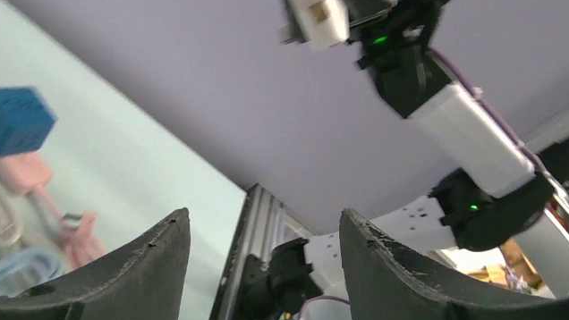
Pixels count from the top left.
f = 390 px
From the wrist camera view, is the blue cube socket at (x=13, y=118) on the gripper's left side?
yes
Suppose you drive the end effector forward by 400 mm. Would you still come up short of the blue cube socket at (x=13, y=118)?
no
